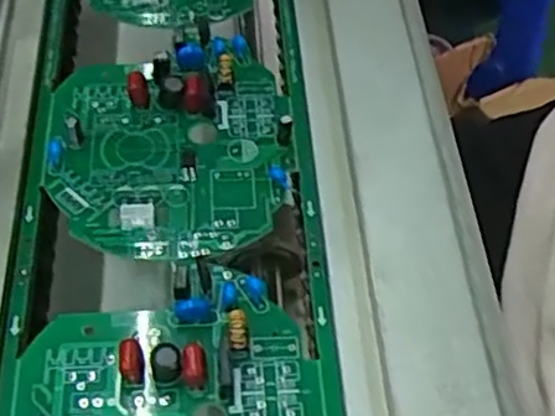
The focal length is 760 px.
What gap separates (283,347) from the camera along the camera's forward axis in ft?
0.73

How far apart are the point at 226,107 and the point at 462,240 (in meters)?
0.10

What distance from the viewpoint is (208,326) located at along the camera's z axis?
0.23m

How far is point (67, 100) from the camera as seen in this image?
10.60 inches

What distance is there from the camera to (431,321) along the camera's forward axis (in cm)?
21.7

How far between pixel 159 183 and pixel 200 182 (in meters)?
0.01

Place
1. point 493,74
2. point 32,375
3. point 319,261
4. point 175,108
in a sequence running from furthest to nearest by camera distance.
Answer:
point 493,74 → point 175,108 → point 319,261 → point 32,375

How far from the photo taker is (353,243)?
238mm

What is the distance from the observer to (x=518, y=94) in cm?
107.5

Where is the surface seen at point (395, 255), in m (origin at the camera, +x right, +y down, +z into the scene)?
(0.035, 0.014, 0.228)

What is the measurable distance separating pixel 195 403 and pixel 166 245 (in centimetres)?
5.2

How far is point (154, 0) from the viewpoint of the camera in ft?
0.98

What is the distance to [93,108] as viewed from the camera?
0.27 meters

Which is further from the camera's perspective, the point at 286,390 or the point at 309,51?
the point at 309,51

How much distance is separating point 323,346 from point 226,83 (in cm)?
10.4

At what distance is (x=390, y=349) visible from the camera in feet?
0.70

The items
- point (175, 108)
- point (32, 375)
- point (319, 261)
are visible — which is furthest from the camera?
point (175, 108)

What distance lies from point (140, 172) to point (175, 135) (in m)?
0.02

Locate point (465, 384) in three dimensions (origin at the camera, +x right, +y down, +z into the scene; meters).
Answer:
(0.050, 0.047, 0.207)

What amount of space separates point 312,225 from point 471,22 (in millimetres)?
1130

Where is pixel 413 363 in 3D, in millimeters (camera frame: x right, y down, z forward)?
(37, 43, 210)

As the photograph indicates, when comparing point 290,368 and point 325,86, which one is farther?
point 325,86

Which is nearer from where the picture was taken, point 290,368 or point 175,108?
point 290,368
